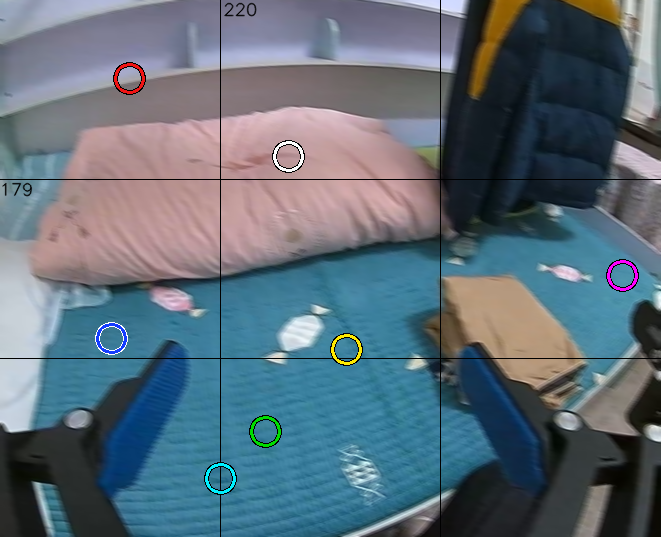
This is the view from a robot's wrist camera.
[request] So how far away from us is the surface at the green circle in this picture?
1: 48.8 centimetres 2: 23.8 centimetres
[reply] 1
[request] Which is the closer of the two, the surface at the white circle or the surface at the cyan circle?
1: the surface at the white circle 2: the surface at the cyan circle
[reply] 2
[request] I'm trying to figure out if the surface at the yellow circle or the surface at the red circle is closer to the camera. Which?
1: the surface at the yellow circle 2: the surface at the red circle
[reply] 1
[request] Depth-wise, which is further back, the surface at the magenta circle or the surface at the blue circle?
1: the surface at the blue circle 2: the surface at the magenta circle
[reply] 2
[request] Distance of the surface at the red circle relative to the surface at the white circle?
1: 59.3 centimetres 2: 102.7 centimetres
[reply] 1
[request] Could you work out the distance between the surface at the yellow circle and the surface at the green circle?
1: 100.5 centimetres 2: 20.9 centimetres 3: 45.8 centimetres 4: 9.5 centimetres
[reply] 2
